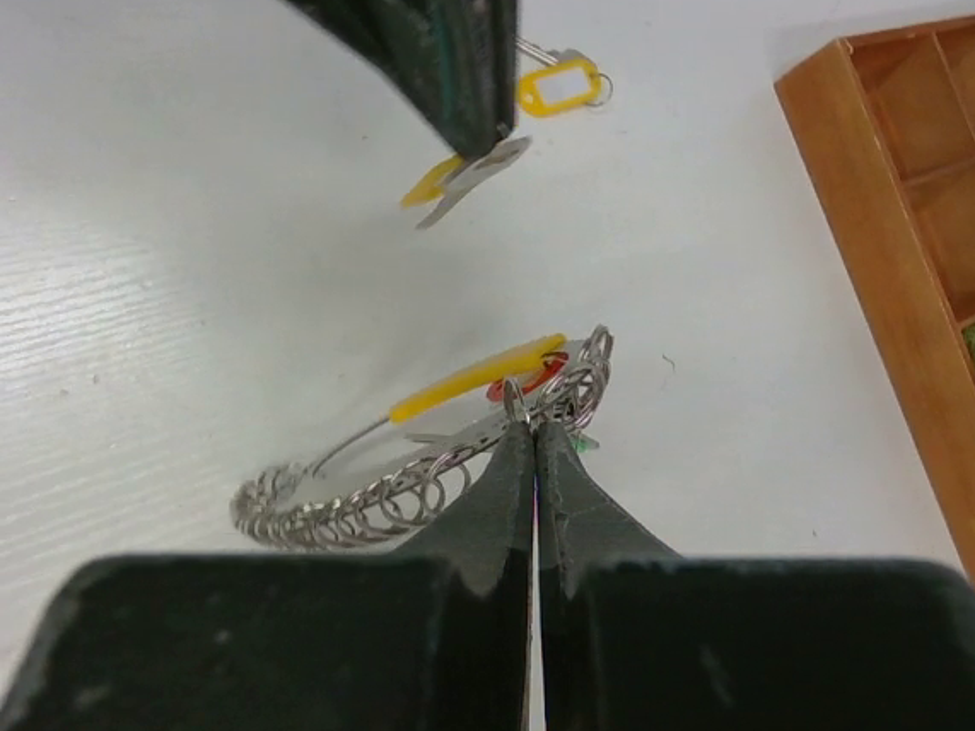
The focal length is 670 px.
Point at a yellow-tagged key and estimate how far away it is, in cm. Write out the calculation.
Position in the image: (559, 87)
Edges: (552, 66), (566, 110)
Span in pixels = sqrt((566 - 552)^2 + (110 - 66)^2) = 46 px
Actual span: about 2.4 cm
Depth = focal length * actual span / span in pixels = 670 * 2.4 / 46 = 35.0 cm
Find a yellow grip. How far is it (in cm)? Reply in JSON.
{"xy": [403, 409], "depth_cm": 27.2}
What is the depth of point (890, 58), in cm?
40.8
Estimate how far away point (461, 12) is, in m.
0.122
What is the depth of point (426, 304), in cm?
28.7
